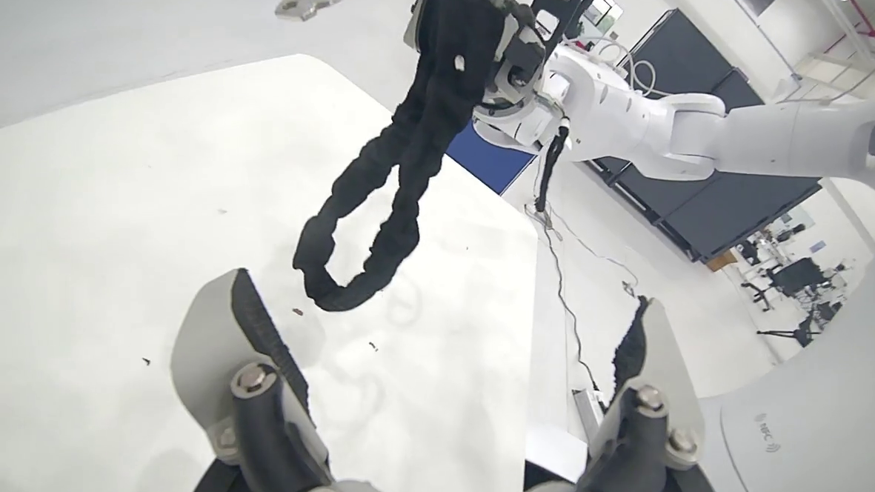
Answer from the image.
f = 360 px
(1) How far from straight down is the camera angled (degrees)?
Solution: 56
